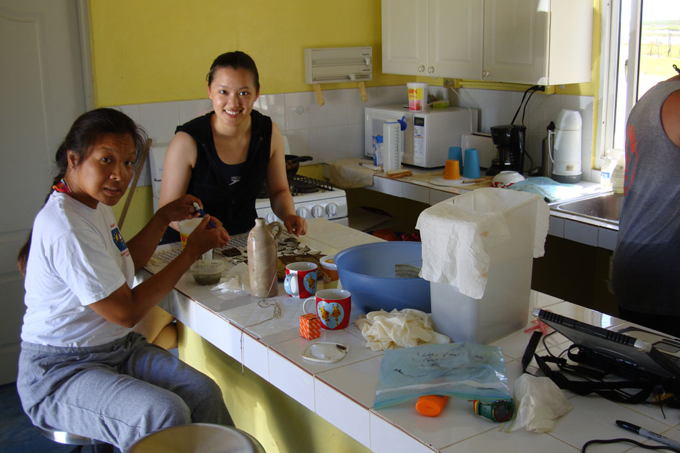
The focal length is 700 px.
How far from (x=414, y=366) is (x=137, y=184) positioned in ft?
8.65

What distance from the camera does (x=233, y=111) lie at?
8.27 feet

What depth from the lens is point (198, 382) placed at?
188cm

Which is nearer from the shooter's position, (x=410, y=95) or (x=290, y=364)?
(x=290, y=364)

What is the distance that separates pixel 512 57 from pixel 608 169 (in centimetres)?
76

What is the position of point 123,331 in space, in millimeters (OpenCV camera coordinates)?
(-621, 300, 1997)

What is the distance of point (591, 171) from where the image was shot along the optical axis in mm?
3753

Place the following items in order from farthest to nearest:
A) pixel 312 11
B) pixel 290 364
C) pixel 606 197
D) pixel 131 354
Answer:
pixel 312 11 > pixel 606 197 > pixel 131 354 > pixel 290 364

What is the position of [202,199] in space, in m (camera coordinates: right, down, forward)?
(-0.52, -0.10, 2.66)

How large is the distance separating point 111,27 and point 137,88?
1.09ft

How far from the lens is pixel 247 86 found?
2.51 m

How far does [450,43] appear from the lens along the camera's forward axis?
157 inches

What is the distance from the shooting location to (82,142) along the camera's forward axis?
1.87 m

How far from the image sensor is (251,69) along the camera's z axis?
2.53 meters

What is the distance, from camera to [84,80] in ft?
11.9

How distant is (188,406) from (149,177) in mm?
2251

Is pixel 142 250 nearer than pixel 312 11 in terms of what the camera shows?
Yes

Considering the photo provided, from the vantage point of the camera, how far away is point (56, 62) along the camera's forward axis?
356 cm

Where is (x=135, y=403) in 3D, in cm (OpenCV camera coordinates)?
(-51, 44, 174)

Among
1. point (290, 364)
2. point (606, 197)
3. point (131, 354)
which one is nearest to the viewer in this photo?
point (290, 364)

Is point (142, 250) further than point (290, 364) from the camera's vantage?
Yes

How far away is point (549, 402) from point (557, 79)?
8.12ft

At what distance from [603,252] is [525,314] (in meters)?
1.95
